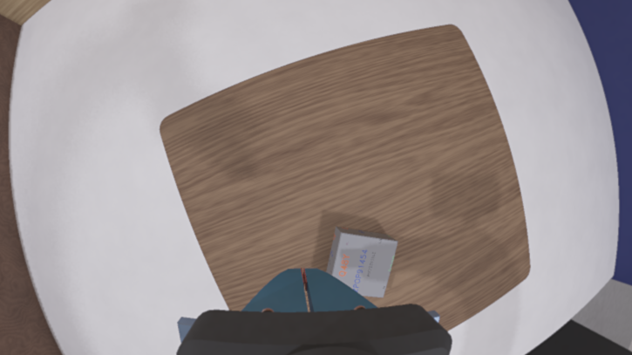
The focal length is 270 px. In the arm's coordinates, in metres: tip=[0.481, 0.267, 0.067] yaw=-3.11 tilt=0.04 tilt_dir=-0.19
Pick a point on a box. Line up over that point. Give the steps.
Box: pixel (362, 260)
Spot straight below the gripper: (300, 235)
Offset right in the picture: about 0.060 m
Offset up in the picture: about -0.018 m
Picture right, in the arm's axes = (cos(yaw), sin(yaw)) = (cos(-3.11), sin(-3.11)) = (-1.000, -0.032)
Picture up, in the arm's axes = (-sin(yaw), cos(yaw)) = (0.032, -1.000)
Move = offset right * picture right + offset up * picture up = 0.060 * (-1.000, -0.032) + (-0.018) * (0.032, -1.000) = (-0.061, 0.016) m
Goal = tip + move = (0.481, 0.267) + (-0.061, 0.016) = (0.420, 0.283) m
Distance to move = sqrt((-0.061)^2 + 0.016^2) = 0.063 m
Already lined up (within 0.02 m)? 0.063 >= 0.02, so no
